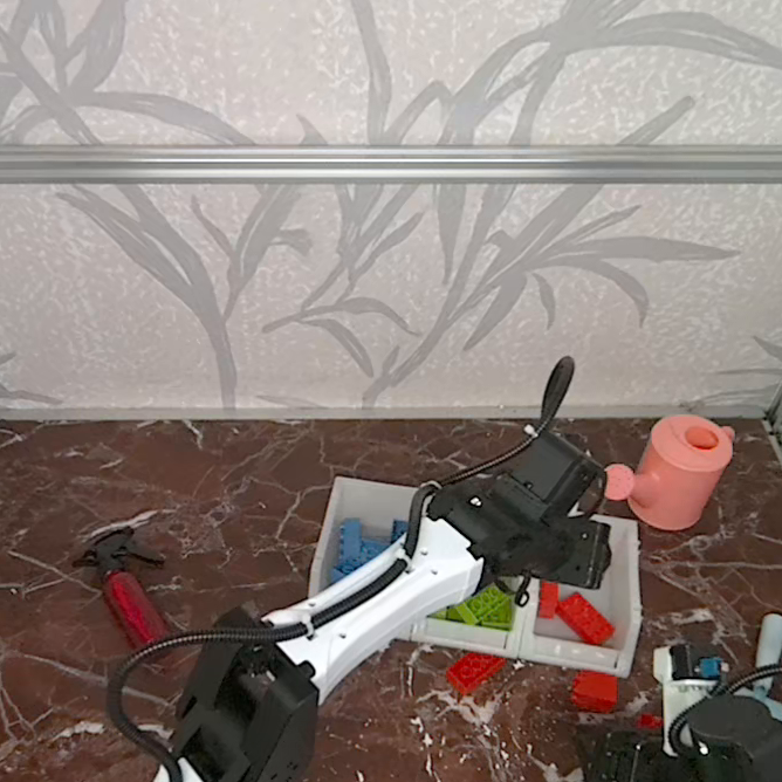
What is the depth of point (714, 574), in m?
1.063
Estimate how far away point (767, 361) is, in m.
1.209
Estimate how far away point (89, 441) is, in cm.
121.0
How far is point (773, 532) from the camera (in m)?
1.104
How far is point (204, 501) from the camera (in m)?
1.137
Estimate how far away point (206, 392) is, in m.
1.249
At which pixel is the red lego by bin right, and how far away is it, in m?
(468, 670), 0.957 m
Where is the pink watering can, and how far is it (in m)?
(683, 462), 1.024 m
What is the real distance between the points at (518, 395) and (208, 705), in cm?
78.5
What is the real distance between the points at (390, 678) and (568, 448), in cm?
37.0
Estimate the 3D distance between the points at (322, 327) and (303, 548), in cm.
30.6
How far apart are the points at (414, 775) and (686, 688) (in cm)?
30.7
